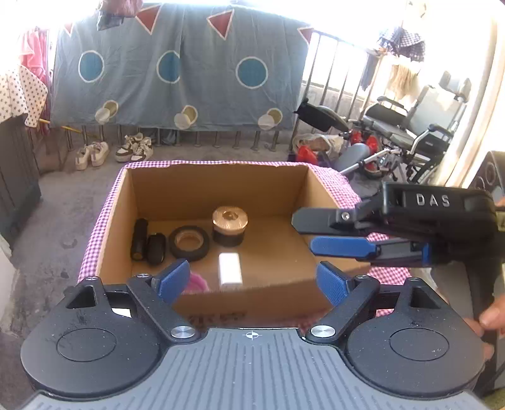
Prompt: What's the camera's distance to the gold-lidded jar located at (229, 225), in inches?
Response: Maybe 13.5 inches.

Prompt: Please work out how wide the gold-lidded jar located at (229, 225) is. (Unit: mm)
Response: Close to 50 millimetres.

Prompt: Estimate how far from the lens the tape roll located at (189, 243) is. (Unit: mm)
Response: Approximately 349 millimetres.

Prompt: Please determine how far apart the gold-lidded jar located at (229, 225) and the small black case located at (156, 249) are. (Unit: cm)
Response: About 11.4 centimetres, straight-line.

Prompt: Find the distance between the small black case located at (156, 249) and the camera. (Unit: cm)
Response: Approximately 32.2 centimetres.

